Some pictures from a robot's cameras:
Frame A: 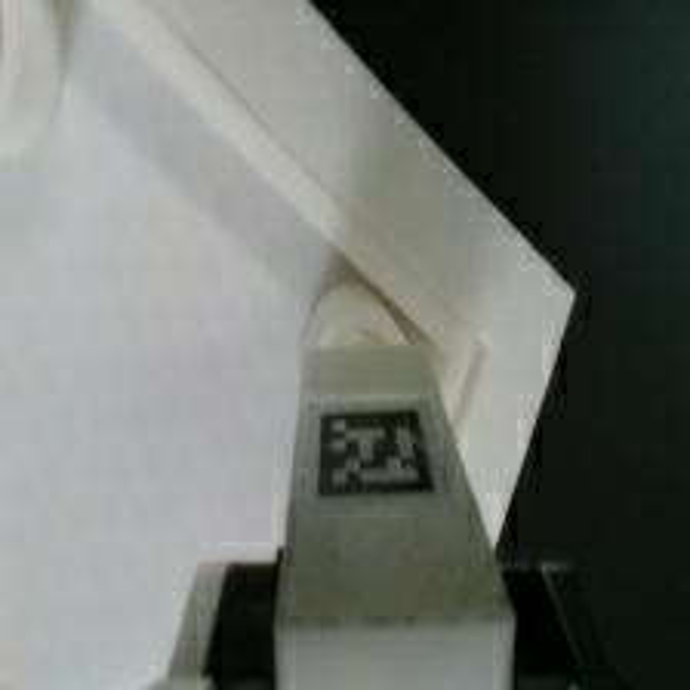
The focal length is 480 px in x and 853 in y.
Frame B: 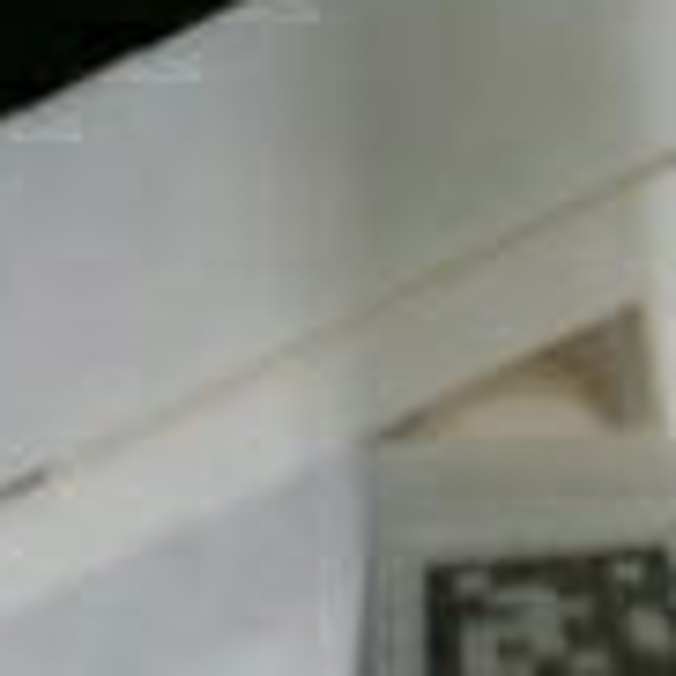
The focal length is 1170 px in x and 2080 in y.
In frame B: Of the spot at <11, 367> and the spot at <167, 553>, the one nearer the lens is the spot at <11, 367>.
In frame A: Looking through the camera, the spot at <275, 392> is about 16.2 cm away.
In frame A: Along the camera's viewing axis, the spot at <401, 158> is 13.3 cm out.
